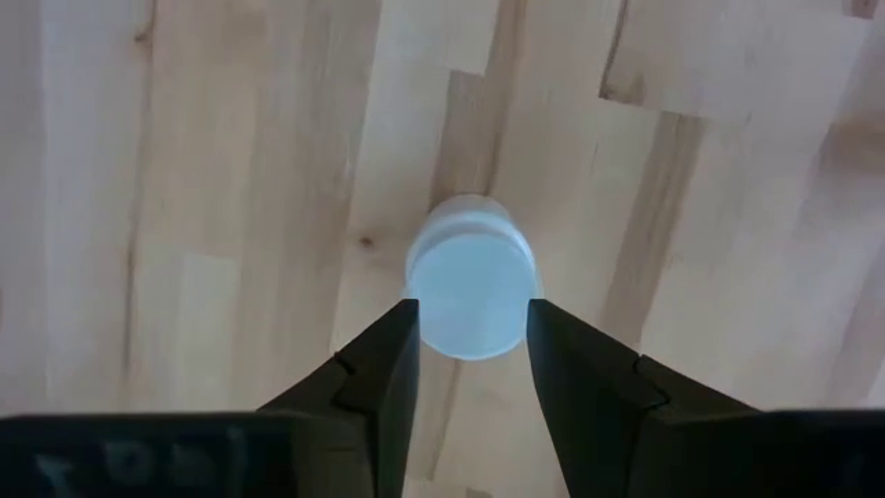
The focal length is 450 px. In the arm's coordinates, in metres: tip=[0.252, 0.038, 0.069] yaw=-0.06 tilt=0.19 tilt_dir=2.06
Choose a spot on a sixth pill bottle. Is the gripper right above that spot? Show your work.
Sixth pill bottle: at (470, 277)
Going straight down, the gripper lands at: (482, 313)
Offset right in the picture: about -0.004 m
Offset up in the picture: about 0.010 m
Picture right, in the arm's axes = (cos(yaw), sin(yaw)) = (cos(-0.06), sin(-0.06)) = (0.998, -0.060)
Picture up, in the arm's axes = (-sin(yaw), cos(yaw)) = (0.060, 0.998)
Move = offset right * picture right + offset up * picture up = -0.004 * (0.998, -0.060) + 0.010 * (0.060, 0.998) = (-0.003, 0.010) m
New position = tip + move = (0.252, 0.038) + (-0.003, 0.010) = (0.249, 0.048) m
Length of the move = sqrt((-0.003)^2 + 0.010^2) = 0.010 m
Lined up (within 0.02 m)? 0.010 < 0.02, so yes
